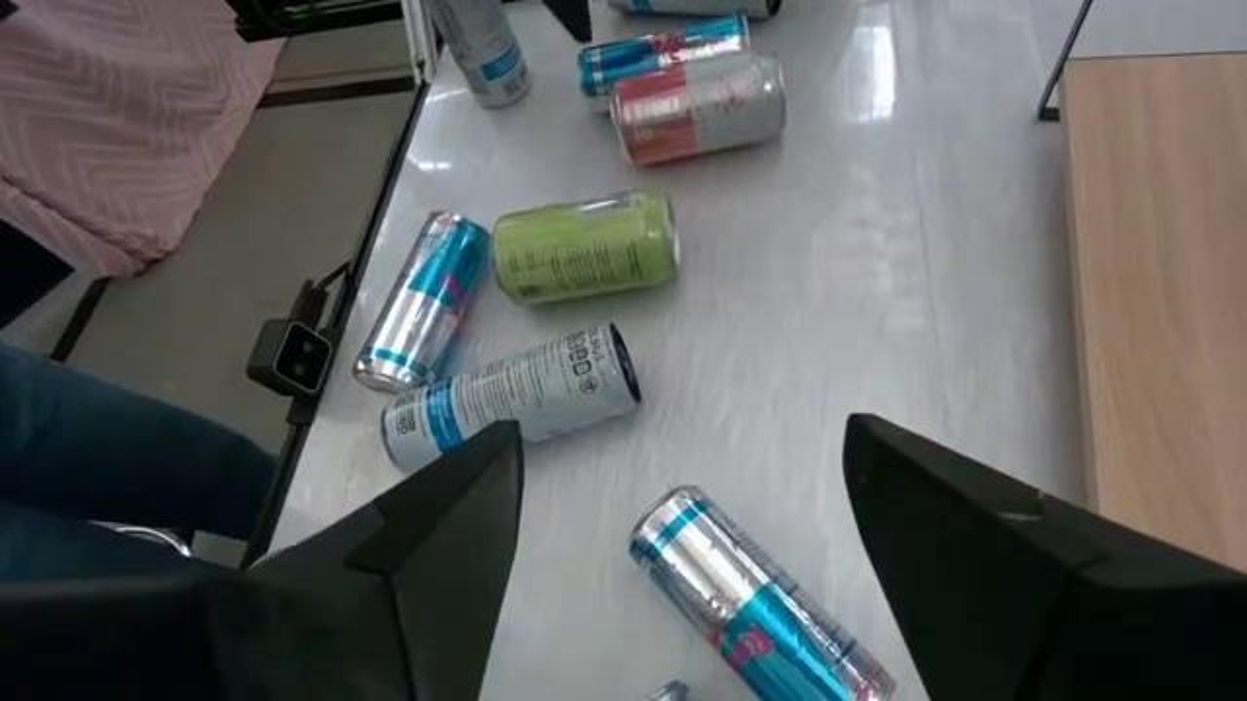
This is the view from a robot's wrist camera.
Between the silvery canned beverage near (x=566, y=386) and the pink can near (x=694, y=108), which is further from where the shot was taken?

Of the pink can near (x=694, y=108) and the silvery canned beverage near (x=566, y=386), the more distant from the viewpoint is the pink can.

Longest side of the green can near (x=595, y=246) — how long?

Taking its longest dimension, the green can near (x=595, y=246) measures about 12.0 cm.

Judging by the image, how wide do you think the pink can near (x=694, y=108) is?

Edge to edge, the pink can near (x=694, y=108) spans 6.3 cm.

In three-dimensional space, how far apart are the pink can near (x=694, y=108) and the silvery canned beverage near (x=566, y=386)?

distance from the pink can near (x=694, y=108) to the silvery canned beverage near (x=566, y=386) is roughly 22.2 cm

